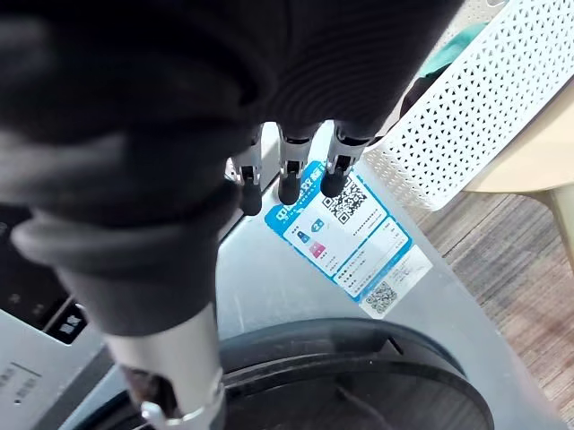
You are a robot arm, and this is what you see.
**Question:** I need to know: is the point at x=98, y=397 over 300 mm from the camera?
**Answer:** no

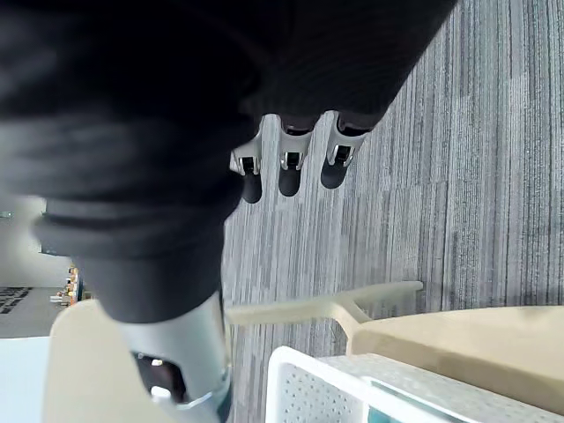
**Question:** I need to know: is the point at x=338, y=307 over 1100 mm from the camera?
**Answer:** no

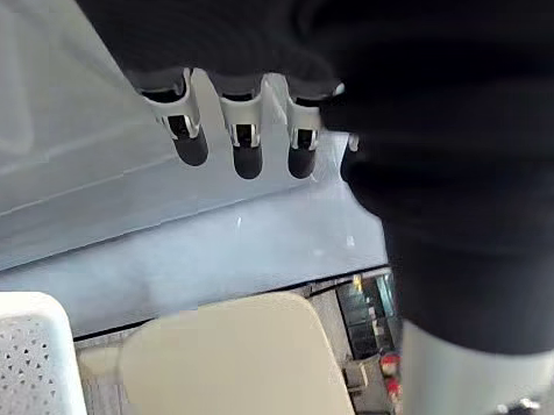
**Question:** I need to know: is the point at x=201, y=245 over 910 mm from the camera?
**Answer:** no

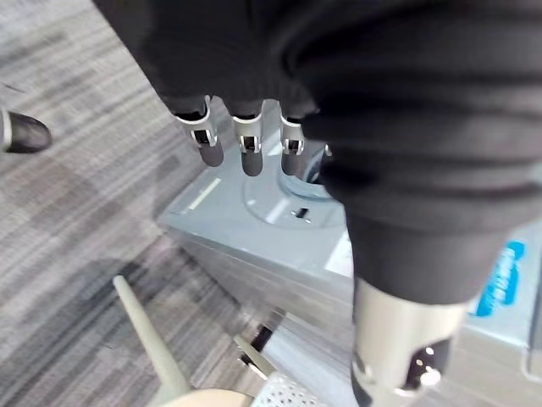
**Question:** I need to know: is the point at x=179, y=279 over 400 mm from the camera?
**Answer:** yes

